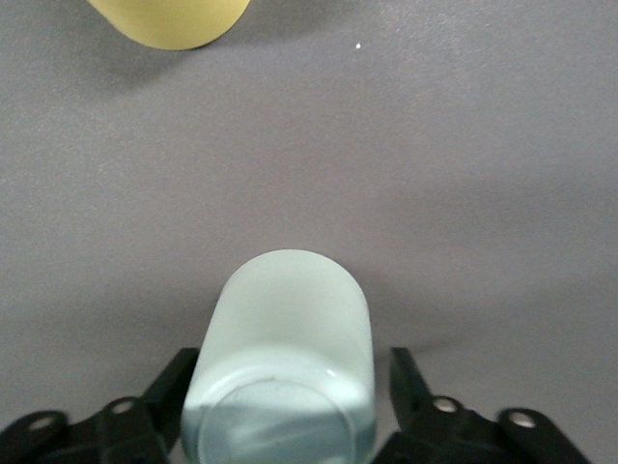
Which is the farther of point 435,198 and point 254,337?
point 435,198

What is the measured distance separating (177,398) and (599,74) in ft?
0.738

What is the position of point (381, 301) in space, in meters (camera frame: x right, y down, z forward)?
(0.035, 0.034, 0.185)

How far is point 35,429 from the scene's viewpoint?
9.9cm

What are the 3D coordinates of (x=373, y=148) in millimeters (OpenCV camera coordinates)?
(28, -39, 173)

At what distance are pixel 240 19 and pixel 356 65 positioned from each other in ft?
0.178

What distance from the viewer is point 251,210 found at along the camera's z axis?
176mm

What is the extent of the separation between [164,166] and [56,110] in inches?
2.09

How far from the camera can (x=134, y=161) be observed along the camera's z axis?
6.72 inches

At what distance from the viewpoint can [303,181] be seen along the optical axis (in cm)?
17.4

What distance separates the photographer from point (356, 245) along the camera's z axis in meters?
0.180

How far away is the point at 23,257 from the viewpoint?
0.177 metres

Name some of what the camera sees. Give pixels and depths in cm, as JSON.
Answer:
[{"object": "green cup", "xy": [284, 319], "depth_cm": 12.0}]

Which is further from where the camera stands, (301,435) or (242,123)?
(242,123)

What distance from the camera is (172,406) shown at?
127mm

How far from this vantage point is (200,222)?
176mm

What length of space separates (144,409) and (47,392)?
0.119 m
